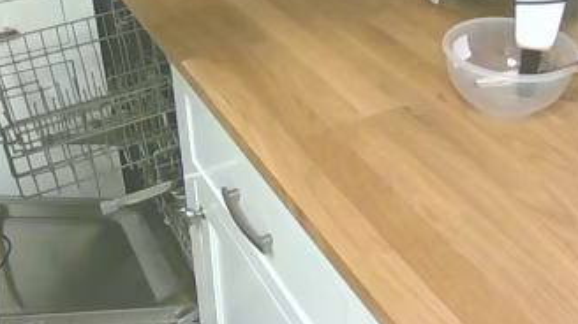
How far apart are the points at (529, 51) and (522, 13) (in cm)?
8.9
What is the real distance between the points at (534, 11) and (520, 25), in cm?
2.0
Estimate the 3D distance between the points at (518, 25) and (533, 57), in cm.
8.6
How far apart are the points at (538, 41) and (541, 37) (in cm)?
0.5
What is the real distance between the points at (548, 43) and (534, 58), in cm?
7.6
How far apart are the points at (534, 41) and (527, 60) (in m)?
0.080
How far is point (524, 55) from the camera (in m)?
0.759
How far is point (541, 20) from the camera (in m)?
0.675
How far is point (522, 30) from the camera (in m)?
0.686
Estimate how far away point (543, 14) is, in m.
0.672
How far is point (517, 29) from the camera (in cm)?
68.8
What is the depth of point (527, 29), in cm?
68.3
